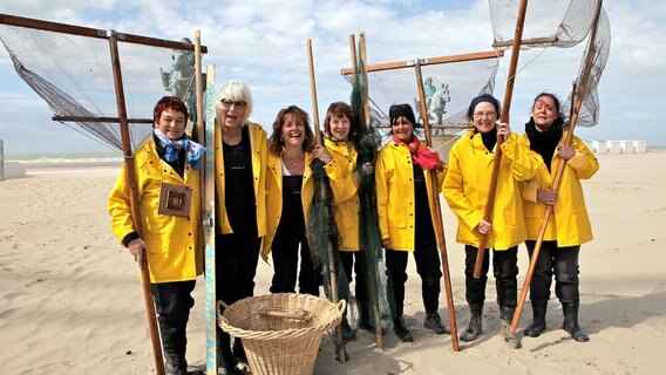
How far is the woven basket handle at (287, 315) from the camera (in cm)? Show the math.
Edge pixels: (257, 312), (311, 316)
Actual size: about 35.8 cm
Size in pixels = sqrt((311 - 257)^2 + (316 - 312)^2) = 54 px
Focal length: about 500 px
Distance from the camera = focal length * actual size / size in pixels = 500 * 35.8 / 54 = 331.5 cm
